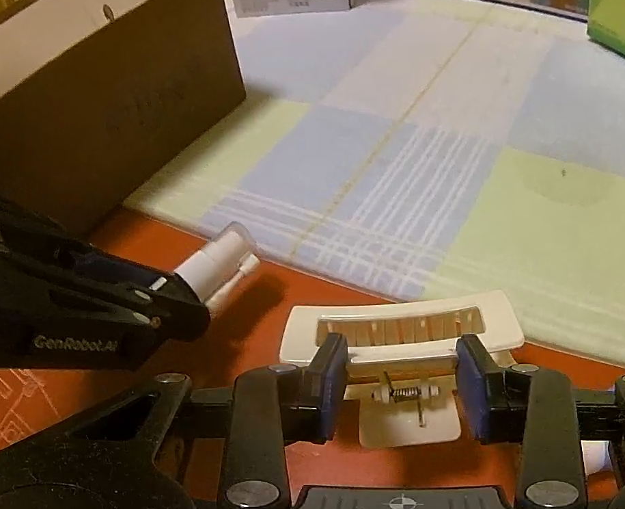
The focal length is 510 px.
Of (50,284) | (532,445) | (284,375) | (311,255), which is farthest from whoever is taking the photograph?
(311,255)

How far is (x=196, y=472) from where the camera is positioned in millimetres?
193

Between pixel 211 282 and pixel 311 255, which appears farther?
pixel 311 255

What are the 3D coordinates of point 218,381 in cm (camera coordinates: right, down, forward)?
(-4.7, 6.2, 24.4)

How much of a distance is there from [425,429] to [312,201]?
181mm

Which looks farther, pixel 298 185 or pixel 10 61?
pixel 10 61

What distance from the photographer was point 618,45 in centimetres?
35.2

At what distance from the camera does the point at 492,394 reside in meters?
0.096

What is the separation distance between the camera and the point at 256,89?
0.415 m

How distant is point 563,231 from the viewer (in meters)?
0.256

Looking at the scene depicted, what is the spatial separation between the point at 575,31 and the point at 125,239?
422mm

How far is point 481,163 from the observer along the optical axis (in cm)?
30.5

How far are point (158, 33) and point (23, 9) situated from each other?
0.798ft

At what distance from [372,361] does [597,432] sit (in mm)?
75

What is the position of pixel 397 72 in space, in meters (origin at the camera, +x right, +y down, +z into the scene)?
(0.066, -0.147, 0.392)

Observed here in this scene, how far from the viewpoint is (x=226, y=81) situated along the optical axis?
0.381 metres

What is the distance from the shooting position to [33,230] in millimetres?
199

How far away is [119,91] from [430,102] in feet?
0.727

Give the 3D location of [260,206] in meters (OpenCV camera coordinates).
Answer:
(-0.033, -0.029, 0.318)

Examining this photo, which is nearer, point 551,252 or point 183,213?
point 551,252

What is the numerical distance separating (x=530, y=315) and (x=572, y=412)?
167mm

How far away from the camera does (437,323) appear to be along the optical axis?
163 millimetres

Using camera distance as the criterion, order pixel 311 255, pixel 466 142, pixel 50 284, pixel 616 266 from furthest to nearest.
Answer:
pixel 466 142 > pixel 311 255 > pixel 616 266 > pixel 50 284
